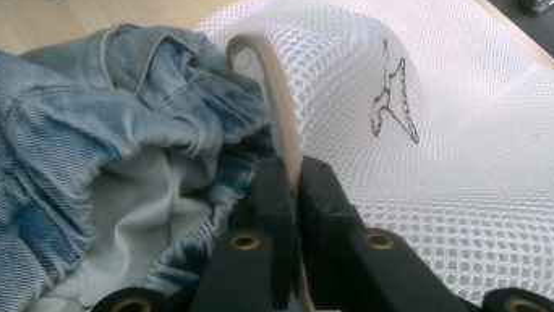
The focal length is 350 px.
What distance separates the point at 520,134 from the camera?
1.030ft

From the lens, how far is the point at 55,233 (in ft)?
0.452

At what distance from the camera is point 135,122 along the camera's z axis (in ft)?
0.431

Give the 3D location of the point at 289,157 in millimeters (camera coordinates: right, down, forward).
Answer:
(4, 1, 110)

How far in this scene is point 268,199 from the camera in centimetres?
8.6

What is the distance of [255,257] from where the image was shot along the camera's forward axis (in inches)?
2.64

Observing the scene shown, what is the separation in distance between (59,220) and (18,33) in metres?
0.190

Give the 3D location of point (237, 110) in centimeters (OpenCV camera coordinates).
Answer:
(-1.8, -2.0, 15.7)

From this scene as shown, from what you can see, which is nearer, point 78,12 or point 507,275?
point 507,275

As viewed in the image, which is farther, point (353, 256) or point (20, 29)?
point (20, 29)

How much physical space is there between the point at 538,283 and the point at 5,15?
0.370 meters

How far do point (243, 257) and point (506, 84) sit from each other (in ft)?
1.194

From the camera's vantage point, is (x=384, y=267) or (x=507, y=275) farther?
(x=507, y=275)

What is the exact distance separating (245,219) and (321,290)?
0.024m

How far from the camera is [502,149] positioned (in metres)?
0.301

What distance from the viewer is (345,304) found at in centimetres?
7.5

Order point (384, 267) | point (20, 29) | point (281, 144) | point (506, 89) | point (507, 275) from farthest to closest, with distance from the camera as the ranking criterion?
1. point (506, 89)
2. point (20, 29)
3. point (507, 275)
4. point (281, 144)
5. point (384, 267)

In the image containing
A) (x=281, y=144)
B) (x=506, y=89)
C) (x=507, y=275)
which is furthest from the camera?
(x=506, y=89)

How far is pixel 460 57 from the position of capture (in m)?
0.343

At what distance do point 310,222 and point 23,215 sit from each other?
0.392 feet

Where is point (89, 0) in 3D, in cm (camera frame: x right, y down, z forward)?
(-15.1, -12.5, 27.4)

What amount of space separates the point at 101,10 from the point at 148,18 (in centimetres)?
3.7

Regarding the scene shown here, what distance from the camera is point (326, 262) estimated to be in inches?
3.15
